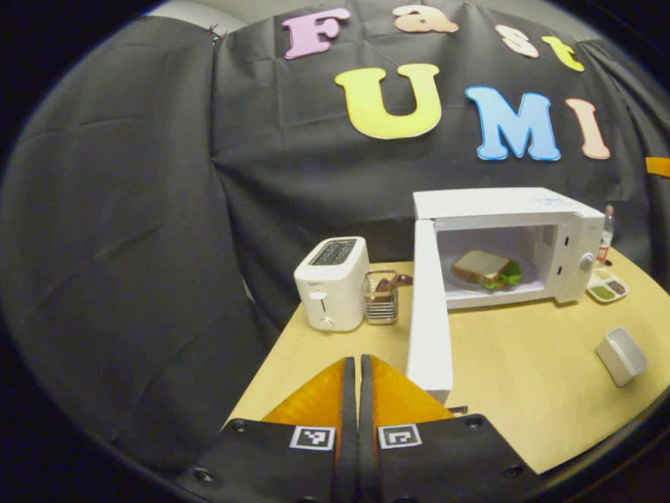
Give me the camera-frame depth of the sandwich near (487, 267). 531 mm
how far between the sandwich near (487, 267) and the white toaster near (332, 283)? 392 mm
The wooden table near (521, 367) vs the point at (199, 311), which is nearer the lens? the wooden table near (521, 367)
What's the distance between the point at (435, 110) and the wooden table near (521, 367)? 810 mm
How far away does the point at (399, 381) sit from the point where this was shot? 104 mm
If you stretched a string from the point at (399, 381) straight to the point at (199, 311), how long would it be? 802 mm
